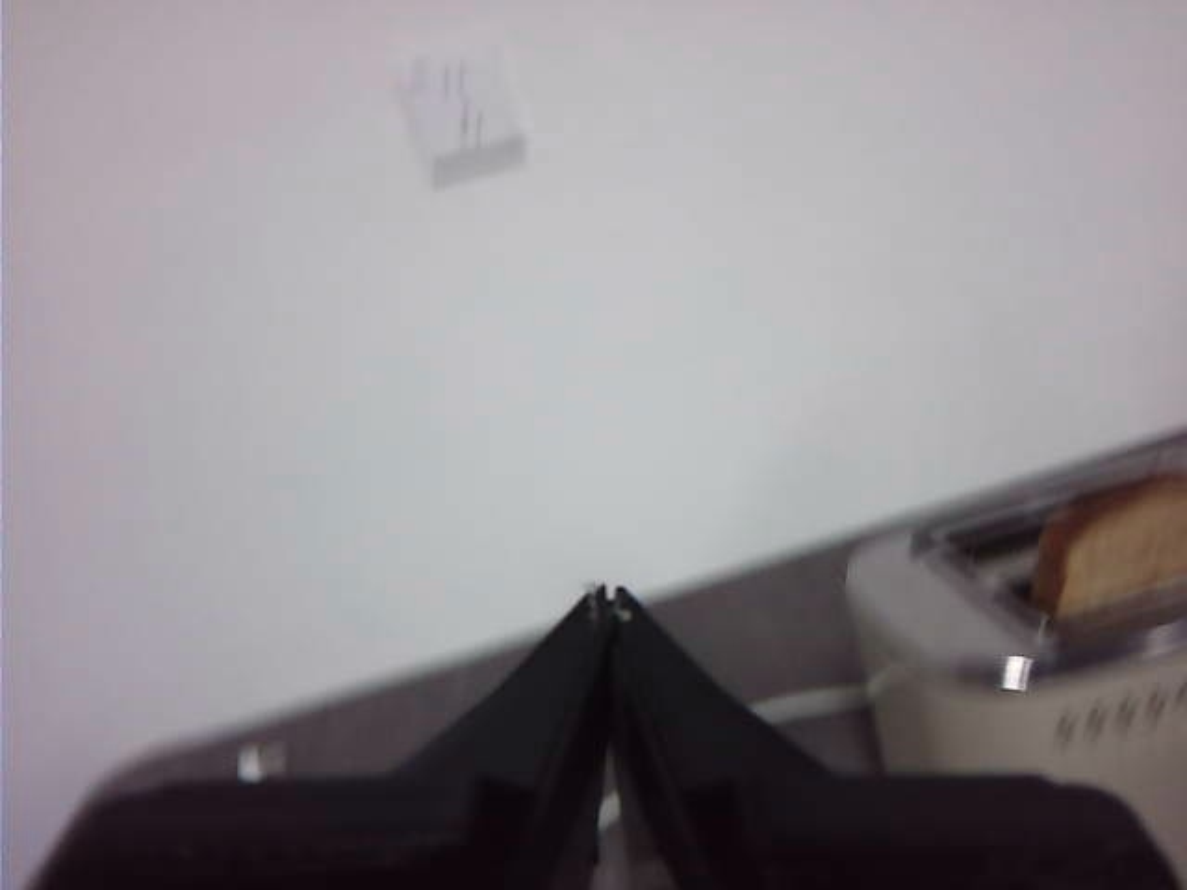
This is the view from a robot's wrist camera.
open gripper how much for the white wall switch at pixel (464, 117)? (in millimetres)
89 mm
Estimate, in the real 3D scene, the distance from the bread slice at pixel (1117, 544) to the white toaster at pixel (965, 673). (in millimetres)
94 mm
